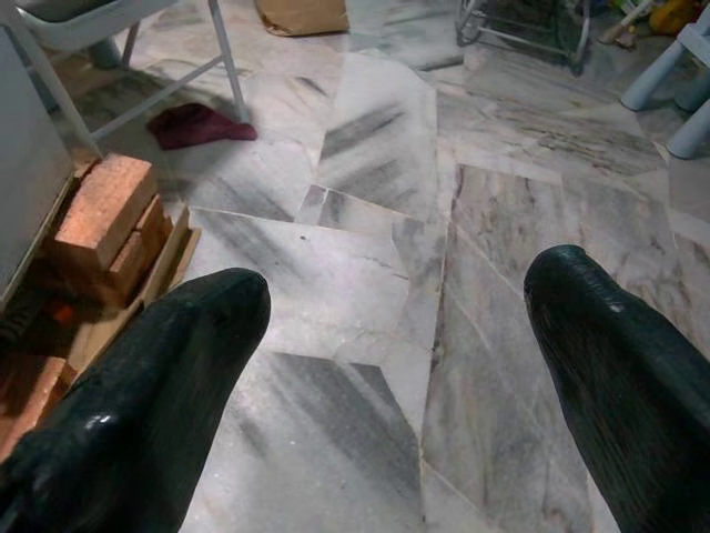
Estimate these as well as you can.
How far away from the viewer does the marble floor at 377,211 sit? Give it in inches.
Depth: 42 in.
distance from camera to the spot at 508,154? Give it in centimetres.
Its depth is about 128 cm.
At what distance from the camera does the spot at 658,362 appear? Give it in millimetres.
It's roughly 63 mm from the lens.
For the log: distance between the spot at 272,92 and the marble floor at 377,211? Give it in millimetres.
Best guess: 497 mm.
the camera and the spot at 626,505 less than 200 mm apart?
Yes.
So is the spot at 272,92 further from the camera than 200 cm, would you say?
No.
